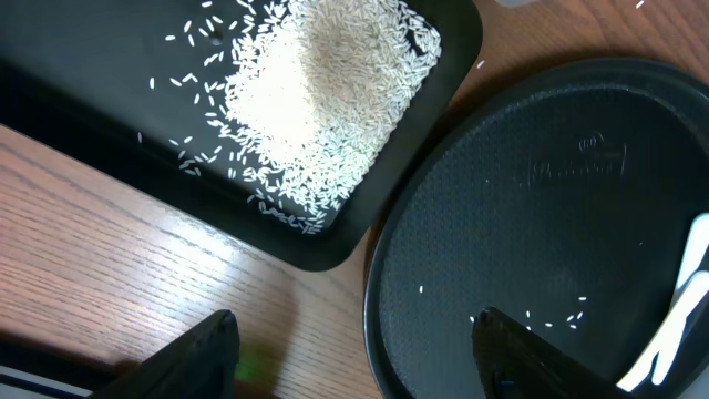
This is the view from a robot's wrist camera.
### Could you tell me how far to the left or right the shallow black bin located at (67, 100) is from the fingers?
left: 6.8 inches

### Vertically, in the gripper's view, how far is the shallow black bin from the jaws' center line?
up: 1.3 inches

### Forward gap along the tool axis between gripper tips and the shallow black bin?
5.7 inches

